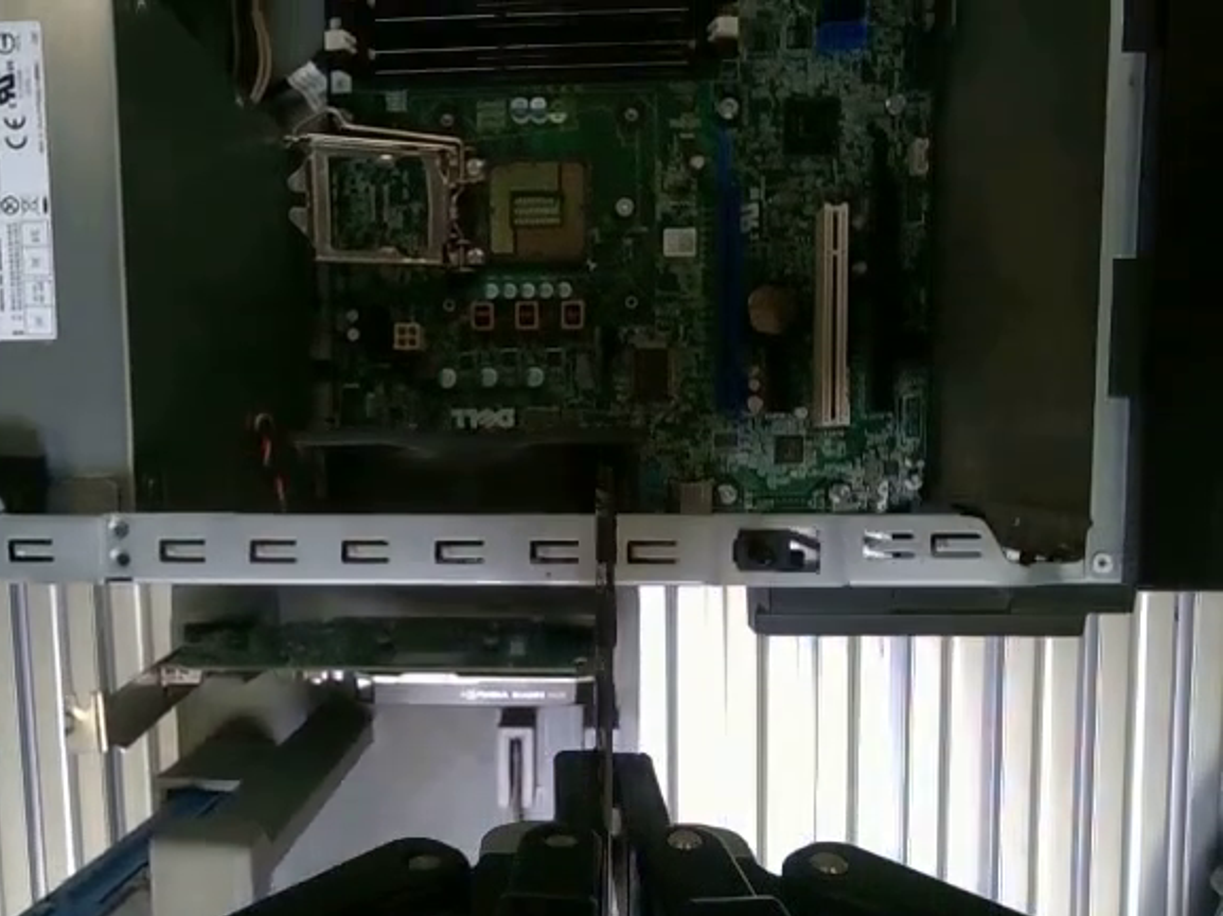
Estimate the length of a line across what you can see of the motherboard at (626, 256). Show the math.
Physical size ≈ 24.2 cm
Opposite edges: (318, 256), (927, 256)
Size in pixels = 927 - 318 = 609 px
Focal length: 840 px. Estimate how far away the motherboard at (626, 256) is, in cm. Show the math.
Distance = focal length * physical size / size in pixels = 840 * 24.2 / 609 = 33.4 cm
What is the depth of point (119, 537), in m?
0.198
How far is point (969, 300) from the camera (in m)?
0.302
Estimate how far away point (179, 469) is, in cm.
23.4
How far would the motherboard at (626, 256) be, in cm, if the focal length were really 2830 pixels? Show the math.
Distance = focal length * physical size / size in pixels = 2830 * 24.2 / 609 = 112.5 cm
